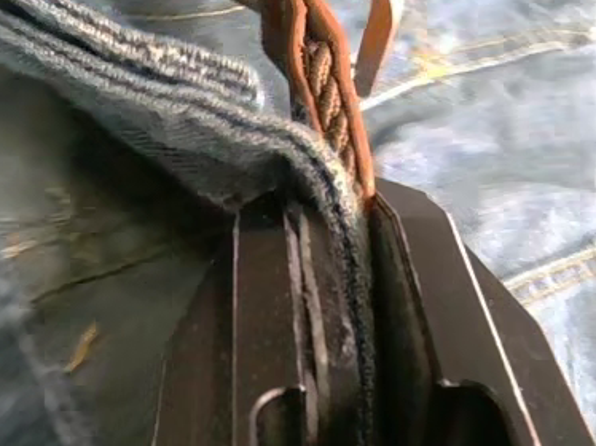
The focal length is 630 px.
How much farther from the camera is the point at x=469, y=220 than the point at x=474, y=349? ~4.9 in
How far is the point at x=250, y=298 from where the picture was taken? ~2.6 in
Work out how far the point at x=421, y=230 is from the camera's viewpoint. ~2.9 in
Looking at this photo, what's the depth of the point at x=227, y=104? ~3.0 in
From the camera, how far is the point at x=39, y=27? ~3.1 in
